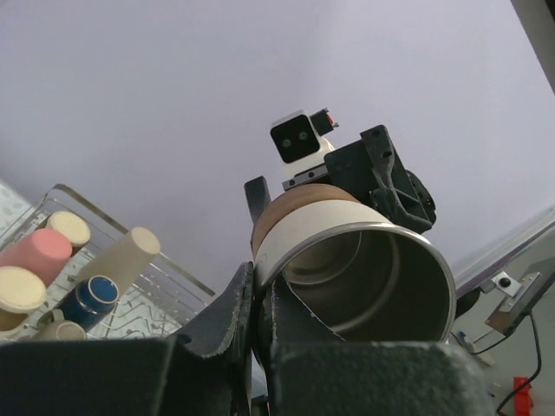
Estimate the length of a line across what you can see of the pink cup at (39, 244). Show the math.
Physical size ≈ 5.8 cm
Opposite edges: (28, 270), (46, 228)
Size in the image = √((46 - 28)² + (270 - 228)²) = 46 px
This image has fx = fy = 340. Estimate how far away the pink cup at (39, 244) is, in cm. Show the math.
Distance = focal length × physical size / size in the image = 340 × 5.8 / 46 = 42.9 cm
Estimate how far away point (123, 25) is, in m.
0.603
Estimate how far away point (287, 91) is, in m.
0.642
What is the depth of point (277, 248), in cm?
12.3
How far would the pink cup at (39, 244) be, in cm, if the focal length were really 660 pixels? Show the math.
Distance = focal length × physical size / size in the image = 660 × 5.8 / 46 = 83.2 cm
